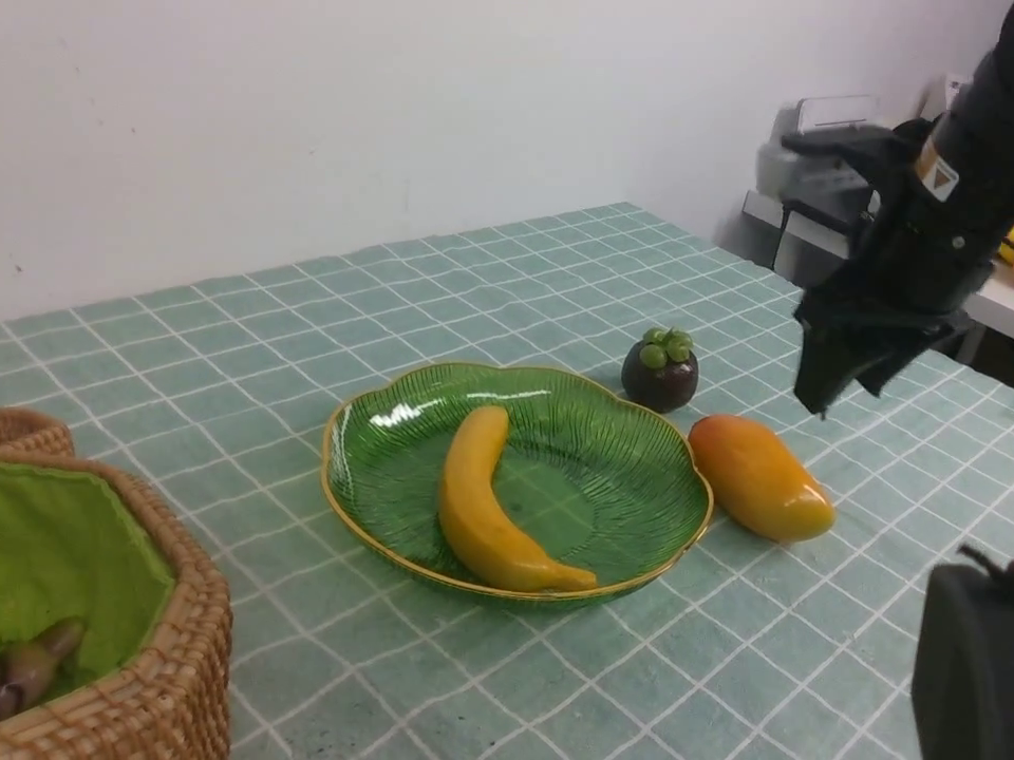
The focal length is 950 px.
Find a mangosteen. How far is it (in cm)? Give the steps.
Pixel: (657, 367)
Endpoints: (621, 369), (697, 369)
Size in pixels = 697 - 621 = 76 px
Real size ≈ 6.5 cm
Depth = focal length · real size / size in pixels = 950 · 6.5 / 76 = 81.2 cm
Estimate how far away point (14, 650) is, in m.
0.42
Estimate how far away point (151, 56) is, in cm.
74.1
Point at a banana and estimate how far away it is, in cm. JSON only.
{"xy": [502, 555], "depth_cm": 56.1}
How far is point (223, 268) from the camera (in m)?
0.88
